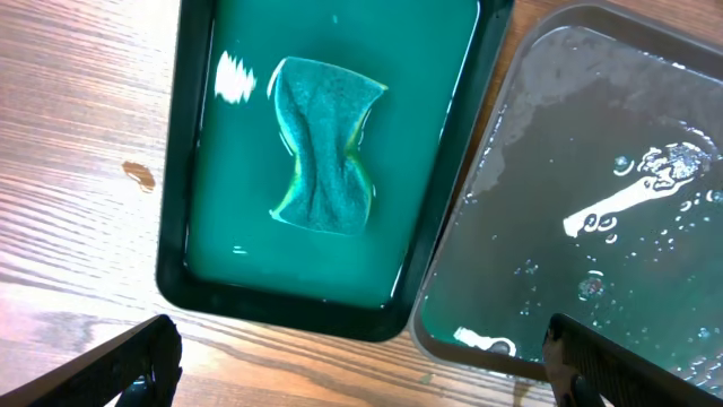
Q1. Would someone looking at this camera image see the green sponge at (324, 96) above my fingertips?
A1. Yes.

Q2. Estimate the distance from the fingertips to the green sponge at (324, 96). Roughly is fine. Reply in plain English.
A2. The green sponge is 17 centimeters away.

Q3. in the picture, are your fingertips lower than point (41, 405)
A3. No.

